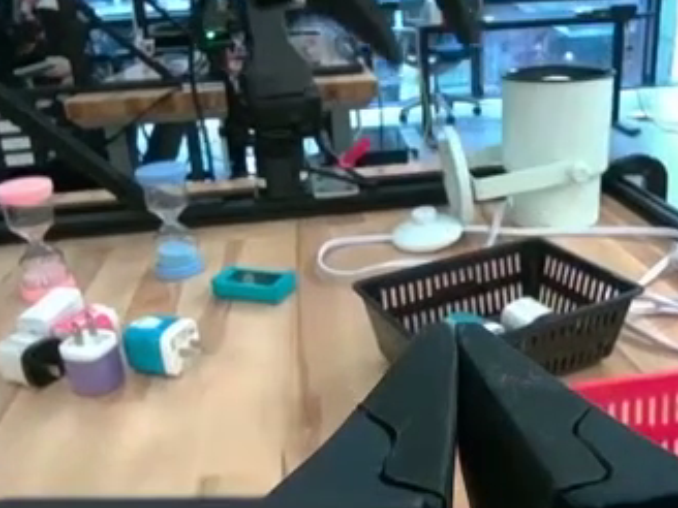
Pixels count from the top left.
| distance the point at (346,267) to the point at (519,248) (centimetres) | 18 |
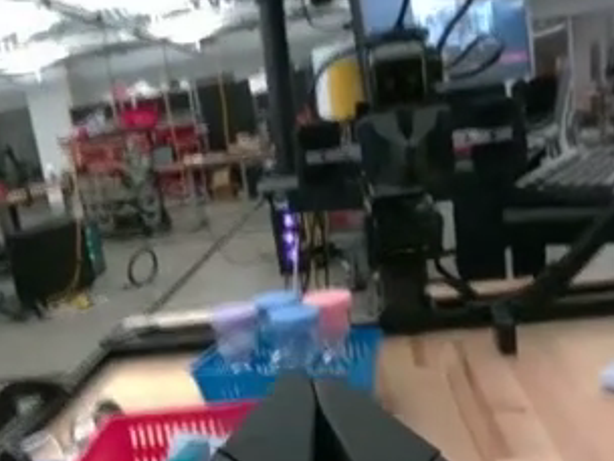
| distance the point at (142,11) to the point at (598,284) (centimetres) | 418 |
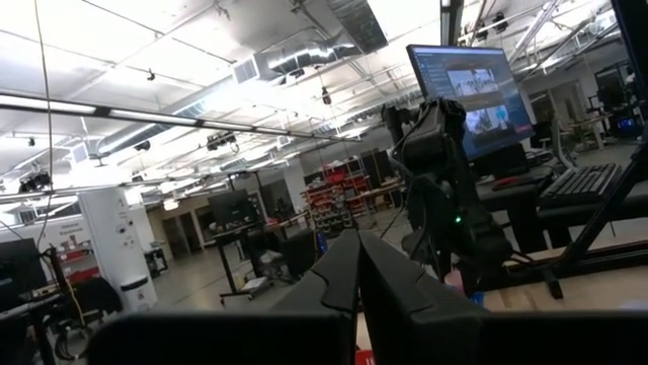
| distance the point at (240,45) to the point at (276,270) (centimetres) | 262 |
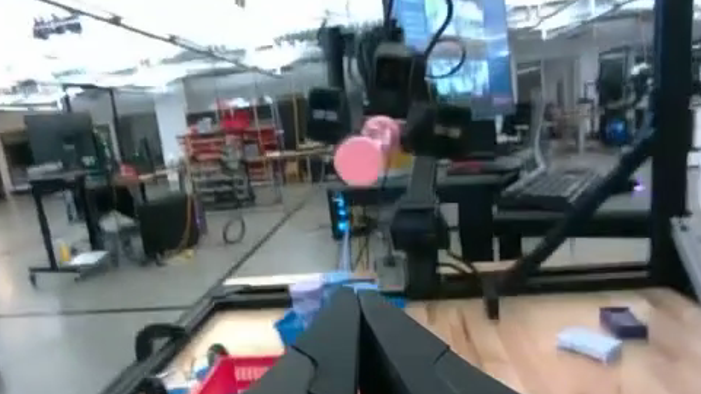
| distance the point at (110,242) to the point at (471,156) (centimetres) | 331 |
